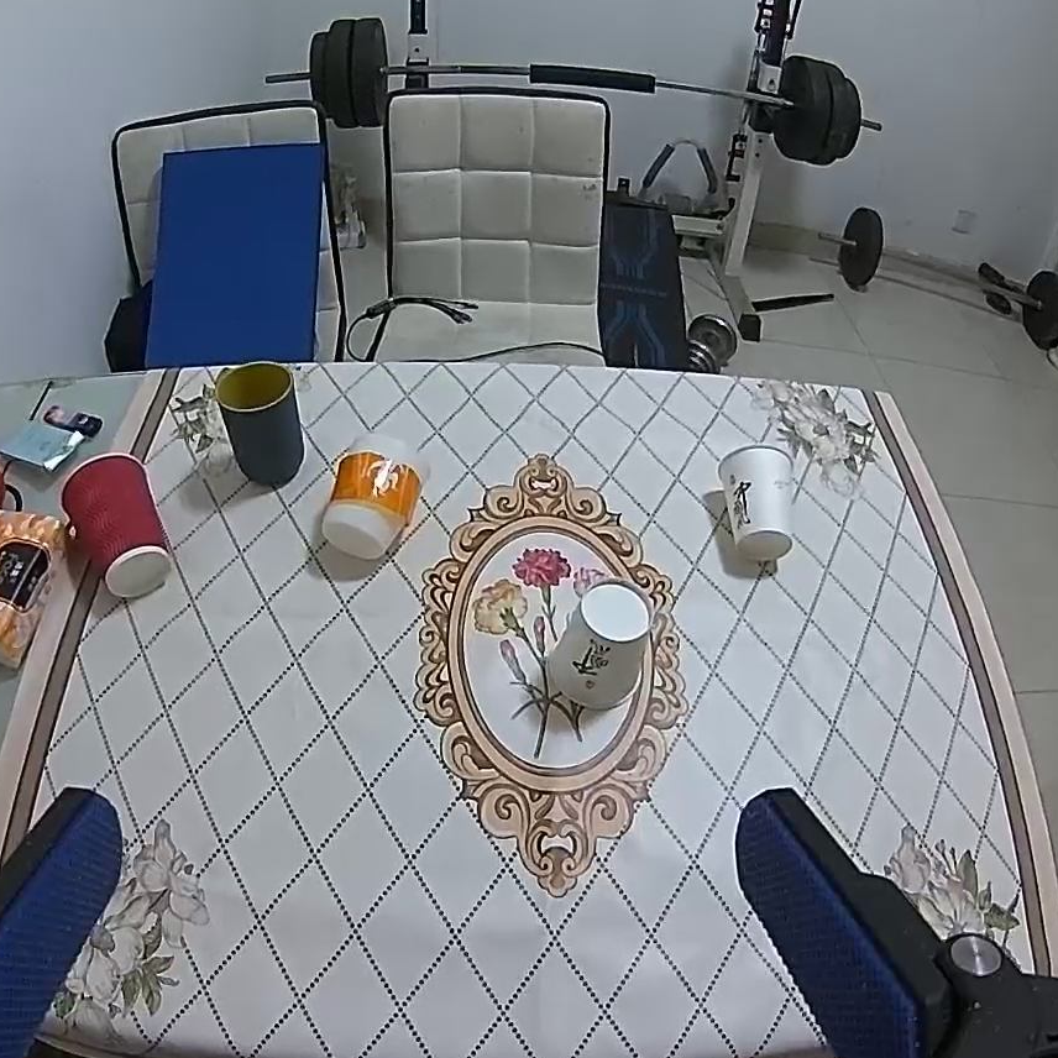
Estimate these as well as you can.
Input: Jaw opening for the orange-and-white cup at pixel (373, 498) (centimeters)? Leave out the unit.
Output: 7.2
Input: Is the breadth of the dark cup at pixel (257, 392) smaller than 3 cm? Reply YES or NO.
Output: NO
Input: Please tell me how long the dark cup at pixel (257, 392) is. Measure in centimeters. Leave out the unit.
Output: 11.7
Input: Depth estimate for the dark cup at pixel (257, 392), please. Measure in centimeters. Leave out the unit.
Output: 68.0
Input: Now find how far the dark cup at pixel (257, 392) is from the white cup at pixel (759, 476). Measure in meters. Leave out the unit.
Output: 0.467
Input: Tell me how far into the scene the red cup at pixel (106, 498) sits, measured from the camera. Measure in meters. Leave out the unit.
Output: 0.624
